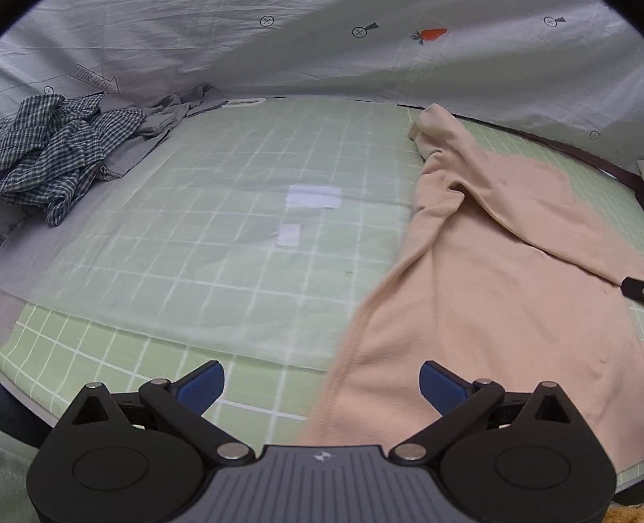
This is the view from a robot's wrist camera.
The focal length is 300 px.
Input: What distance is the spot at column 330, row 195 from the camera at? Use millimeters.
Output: The image puts the spot at column 330, row 195 at a depth of 314 millimeters.
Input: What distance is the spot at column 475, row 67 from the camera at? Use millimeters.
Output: The image puts the spot at column 475, row 67 at a depth of 411 millimeters.
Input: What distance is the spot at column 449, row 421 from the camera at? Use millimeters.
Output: The image puts the spot at column 449, row 421 at a depth of 71 millimeters.
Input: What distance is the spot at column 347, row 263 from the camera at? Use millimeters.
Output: The image puts the spot at column 347, row 263 at a depth of 256 millimeters.
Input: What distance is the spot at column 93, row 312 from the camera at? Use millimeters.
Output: The image puts the spot at column 93, row 312 at a depth of 224 millimeters.
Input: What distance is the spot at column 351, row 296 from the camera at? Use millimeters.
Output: The image puts the spot at column 351, row 296 at a depth of 235 millimeters.
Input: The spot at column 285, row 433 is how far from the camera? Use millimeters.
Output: The distance between the lens and the spot at column 285, row 433 is 173 millimeters.
